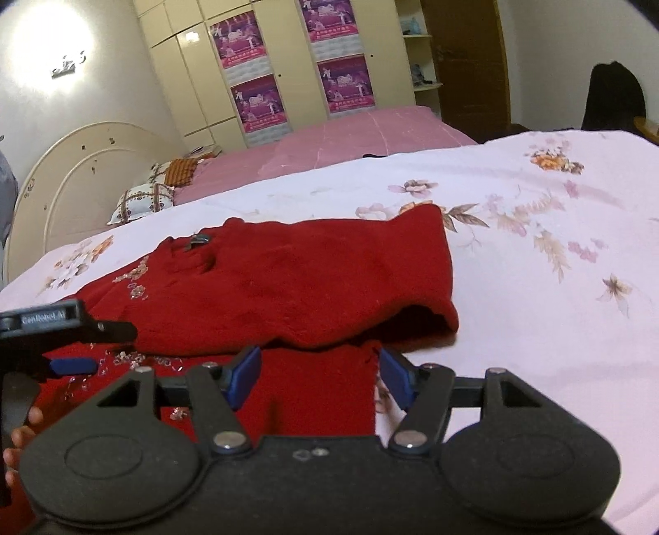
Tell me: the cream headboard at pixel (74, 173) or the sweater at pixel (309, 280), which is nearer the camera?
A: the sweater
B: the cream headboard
A
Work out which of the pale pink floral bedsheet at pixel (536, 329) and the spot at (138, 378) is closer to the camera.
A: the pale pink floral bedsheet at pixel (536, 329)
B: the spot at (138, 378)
B
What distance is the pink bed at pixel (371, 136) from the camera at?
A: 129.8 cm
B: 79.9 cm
A
